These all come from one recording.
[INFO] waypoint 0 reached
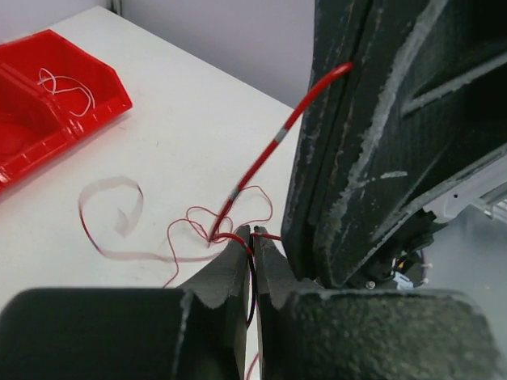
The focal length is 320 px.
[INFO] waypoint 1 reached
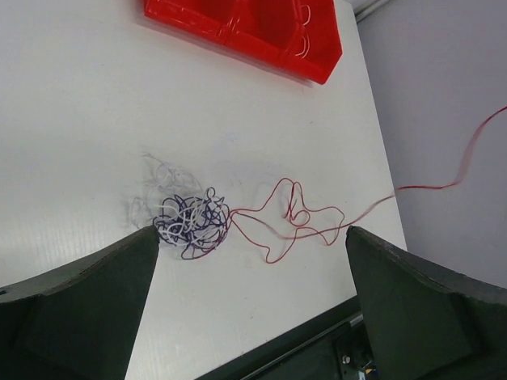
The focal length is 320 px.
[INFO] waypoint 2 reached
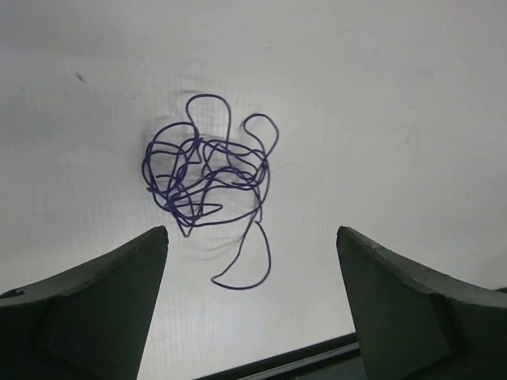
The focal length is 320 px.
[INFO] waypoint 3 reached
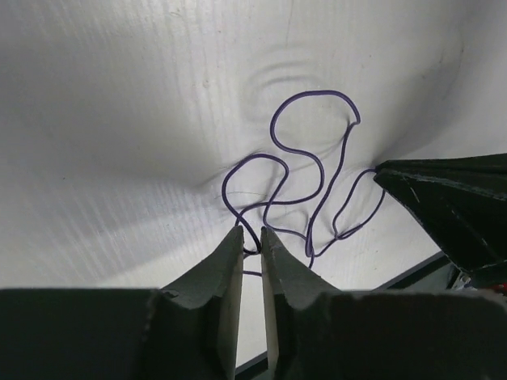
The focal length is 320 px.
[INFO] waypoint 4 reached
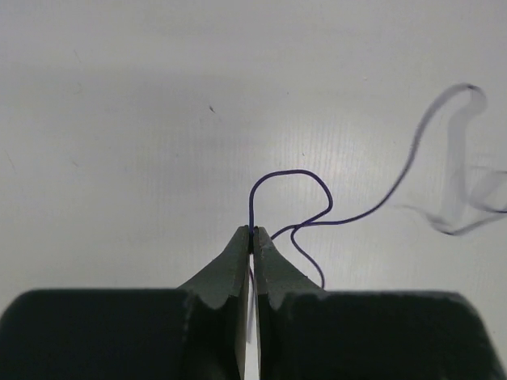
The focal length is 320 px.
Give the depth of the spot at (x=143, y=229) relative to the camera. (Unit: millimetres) 287 mm
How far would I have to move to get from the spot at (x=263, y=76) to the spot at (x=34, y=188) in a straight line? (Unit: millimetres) 223 mm
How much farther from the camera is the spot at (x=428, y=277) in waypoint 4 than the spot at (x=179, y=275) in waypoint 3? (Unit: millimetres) 125 mm
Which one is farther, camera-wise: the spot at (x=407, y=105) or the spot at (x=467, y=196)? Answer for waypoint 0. the spot at (x=467, y=196)
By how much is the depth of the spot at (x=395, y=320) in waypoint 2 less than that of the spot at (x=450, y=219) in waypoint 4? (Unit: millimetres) 201 mm
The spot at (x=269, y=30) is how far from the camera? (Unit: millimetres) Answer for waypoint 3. 119 mm
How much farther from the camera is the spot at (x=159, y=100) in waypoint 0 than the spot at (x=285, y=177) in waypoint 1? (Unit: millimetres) 86 mm
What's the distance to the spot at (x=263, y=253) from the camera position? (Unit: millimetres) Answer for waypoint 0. 106 mm
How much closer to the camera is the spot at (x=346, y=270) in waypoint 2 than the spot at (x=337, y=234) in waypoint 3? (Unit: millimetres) 90 mm
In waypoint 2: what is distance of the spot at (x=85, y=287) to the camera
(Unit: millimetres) 79 mm
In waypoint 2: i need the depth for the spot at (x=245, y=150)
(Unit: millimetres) 259 mm
